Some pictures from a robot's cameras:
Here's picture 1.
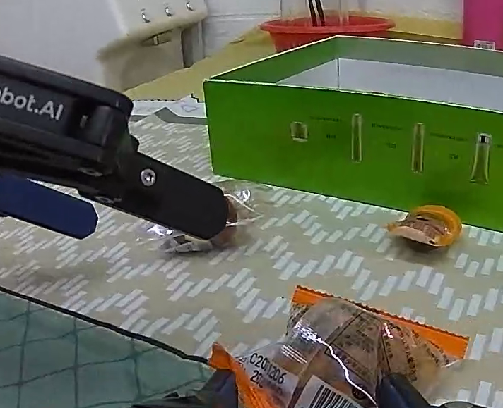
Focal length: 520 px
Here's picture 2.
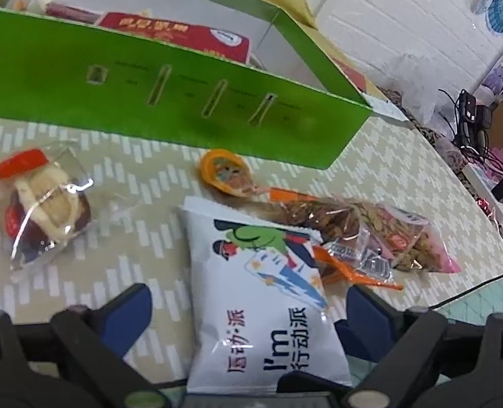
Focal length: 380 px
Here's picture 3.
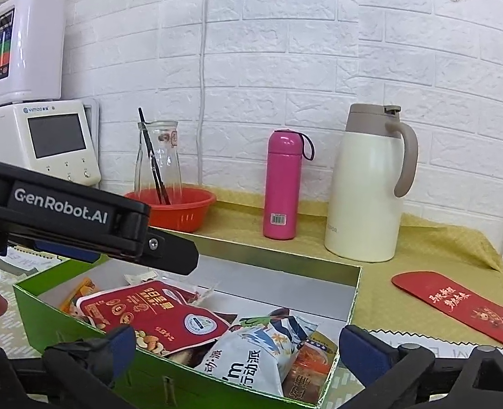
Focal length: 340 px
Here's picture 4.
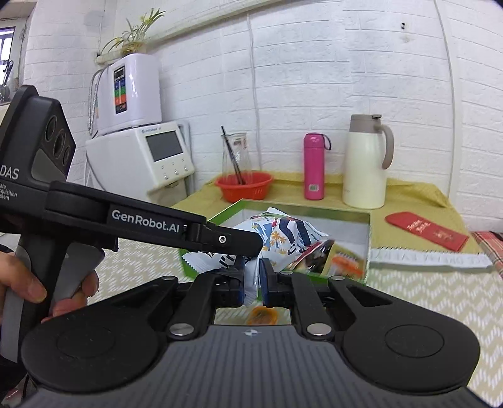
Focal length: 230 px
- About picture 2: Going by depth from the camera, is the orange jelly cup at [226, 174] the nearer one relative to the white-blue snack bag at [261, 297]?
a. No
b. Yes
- a.
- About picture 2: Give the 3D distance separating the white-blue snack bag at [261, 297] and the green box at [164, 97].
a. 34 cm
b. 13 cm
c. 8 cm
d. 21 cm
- b.
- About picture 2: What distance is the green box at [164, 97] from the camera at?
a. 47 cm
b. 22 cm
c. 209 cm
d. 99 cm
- b.
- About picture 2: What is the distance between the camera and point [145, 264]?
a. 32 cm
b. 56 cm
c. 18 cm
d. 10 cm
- c.
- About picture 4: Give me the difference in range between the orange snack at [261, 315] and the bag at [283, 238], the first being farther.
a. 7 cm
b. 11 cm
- b.
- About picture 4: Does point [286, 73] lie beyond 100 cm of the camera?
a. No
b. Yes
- a.
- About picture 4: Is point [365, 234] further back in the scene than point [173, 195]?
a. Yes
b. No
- b.
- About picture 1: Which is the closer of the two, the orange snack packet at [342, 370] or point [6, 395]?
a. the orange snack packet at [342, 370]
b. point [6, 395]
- a.
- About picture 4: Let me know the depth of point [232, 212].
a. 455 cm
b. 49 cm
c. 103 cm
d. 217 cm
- b.
